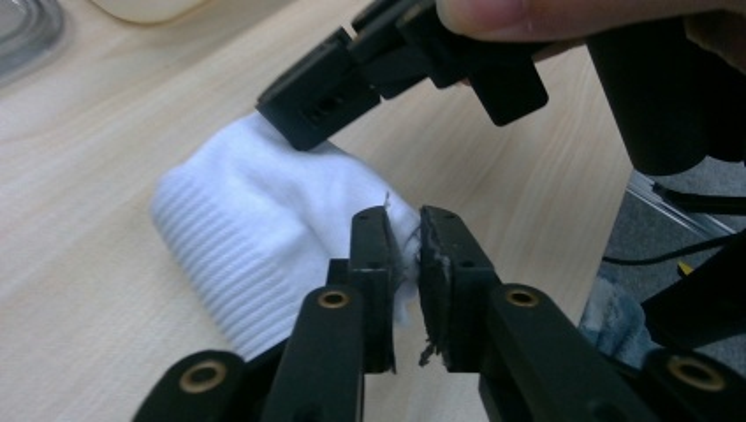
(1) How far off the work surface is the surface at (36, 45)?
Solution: The surface at (36, 45) is 0.0 centimeters above the work surface.
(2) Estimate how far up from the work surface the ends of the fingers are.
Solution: The fingertips are 5.7 centimeters off the work surface.
